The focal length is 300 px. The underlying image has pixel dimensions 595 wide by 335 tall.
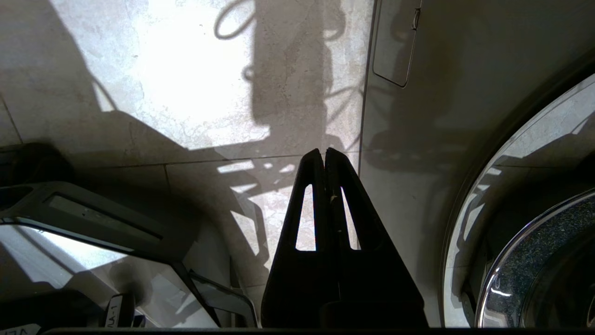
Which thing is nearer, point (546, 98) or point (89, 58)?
point (546, 98)

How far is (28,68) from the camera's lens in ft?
1.393

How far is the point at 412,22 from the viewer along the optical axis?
14.60 inches

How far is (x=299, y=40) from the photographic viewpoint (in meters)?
0.475

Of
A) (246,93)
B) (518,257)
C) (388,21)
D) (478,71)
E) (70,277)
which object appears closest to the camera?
(518,257)

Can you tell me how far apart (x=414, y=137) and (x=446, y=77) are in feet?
0.289

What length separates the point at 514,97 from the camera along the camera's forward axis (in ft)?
0.772

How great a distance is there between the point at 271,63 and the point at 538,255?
41.3 cm

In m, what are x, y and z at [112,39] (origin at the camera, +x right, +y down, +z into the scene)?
(-0.266, -0.180, 0.428)

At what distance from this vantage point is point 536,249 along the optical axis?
0.231 m

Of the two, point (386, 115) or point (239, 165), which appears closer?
point (386, 115)

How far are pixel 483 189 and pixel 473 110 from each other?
0.073m

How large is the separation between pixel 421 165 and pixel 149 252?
0.334 meters

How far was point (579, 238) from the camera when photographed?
0.217 m

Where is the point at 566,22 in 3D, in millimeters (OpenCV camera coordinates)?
(176, -95, 199)

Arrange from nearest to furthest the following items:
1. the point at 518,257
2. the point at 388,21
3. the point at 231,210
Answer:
the point at 518,257
the point at 388,21
the point at 231,210

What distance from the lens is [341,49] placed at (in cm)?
49.3

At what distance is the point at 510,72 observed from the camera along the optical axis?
0.784 feet

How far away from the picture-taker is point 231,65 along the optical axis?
474mm

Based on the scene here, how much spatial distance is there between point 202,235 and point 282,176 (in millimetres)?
184

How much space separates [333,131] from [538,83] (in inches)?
14.18

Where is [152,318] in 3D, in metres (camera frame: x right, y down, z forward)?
(-0.176, 0.184, 0.361)
